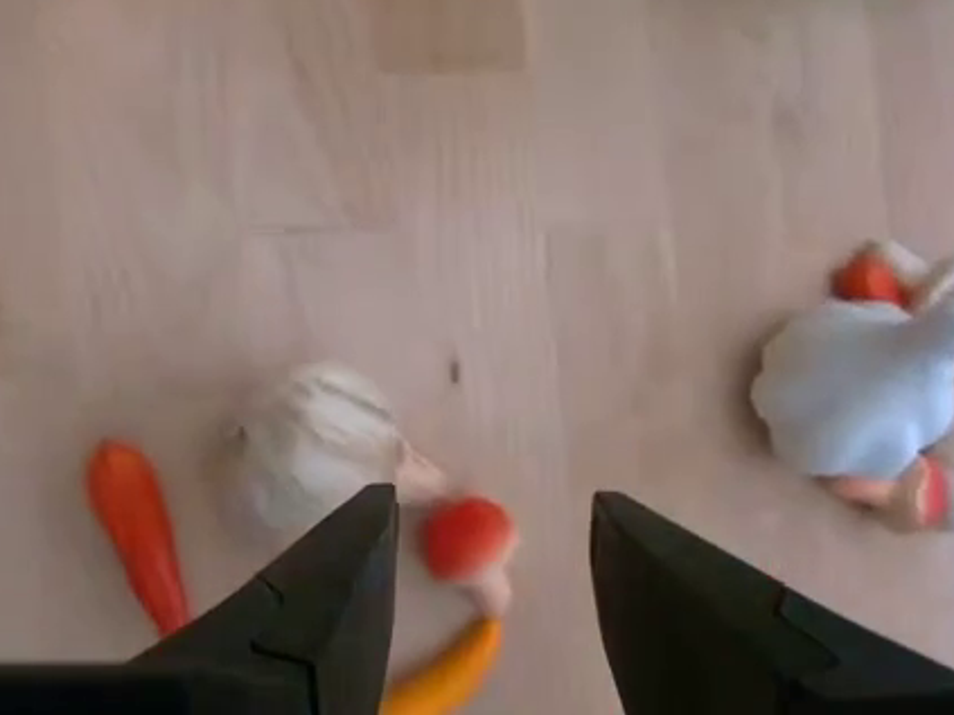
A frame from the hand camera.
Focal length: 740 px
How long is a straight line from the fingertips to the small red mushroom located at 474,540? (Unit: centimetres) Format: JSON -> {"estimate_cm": 9.8}
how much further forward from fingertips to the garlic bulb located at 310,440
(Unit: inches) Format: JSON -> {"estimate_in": 2.4}
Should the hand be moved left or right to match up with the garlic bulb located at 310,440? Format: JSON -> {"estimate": "left"}
